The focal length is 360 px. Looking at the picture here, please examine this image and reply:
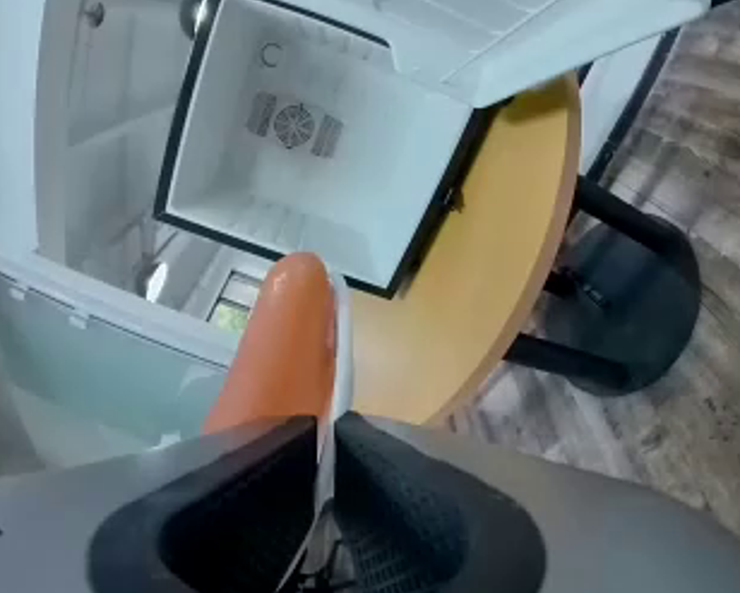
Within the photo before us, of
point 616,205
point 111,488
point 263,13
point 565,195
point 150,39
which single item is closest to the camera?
point 111,488

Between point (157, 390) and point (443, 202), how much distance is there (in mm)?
1637

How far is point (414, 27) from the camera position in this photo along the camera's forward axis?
0.365m

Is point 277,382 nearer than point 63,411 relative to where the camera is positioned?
Yes

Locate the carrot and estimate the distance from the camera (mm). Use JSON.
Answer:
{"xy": [275, 342], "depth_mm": 133}

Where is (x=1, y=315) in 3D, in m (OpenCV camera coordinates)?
(-1.823, 0.175, 1.309)

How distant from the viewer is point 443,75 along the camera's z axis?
15.68 inches

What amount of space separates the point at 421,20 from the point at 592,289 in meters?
1.056

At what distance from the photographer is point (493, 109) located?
1.744ft

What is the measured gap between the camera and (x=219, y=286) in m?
4.014

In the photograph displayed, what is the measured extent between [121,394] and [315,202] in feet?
5.194

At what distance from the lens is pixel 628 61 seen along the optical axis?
106.2 centimetres

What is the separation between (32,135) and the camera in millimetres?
1009

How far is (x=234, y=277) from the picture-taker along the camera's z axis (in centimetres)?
406.9

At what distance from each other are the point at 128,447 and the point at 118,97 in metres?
3.044

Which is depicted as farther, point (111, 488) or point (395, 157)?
point (395, 157)

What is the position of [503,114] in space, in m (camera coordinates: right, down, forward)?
(0.212, -0.275, 0.503)

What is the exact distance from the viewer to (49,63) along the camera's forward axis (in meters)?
0.911
